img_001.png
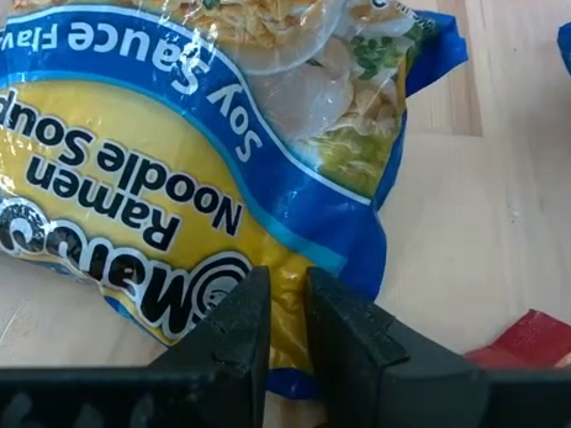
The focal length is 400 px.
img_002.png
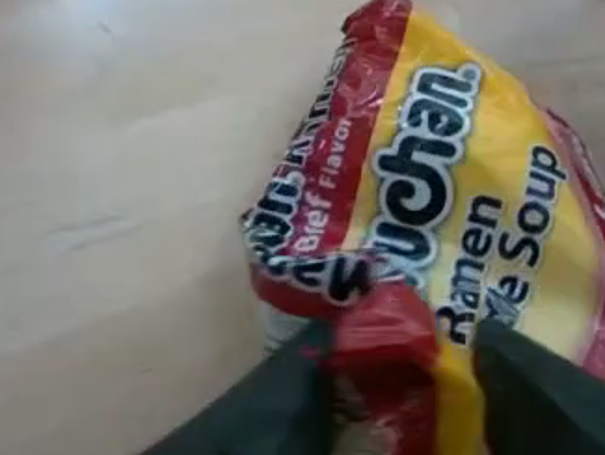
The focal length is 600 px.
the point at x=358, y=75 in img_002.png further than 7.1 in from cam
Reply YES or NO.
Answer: NO.
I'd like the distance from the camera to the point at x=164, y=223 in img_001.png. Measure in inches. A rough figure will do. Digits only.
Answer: 3
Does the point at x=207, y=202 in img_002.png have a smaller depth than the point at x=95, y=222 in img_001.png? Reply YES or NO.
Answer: NO.
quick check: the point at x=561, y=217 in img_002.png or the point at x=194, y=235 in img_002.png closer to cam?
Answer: point at x=561, y=217 in img_002.png
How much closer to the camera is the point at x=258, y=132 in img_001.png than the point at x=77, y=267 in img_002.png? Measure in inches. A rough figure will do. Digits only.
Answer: 2
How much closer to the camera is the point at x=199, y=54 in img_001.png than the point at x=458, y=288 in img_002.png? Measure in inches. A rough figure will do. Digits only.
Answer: 1
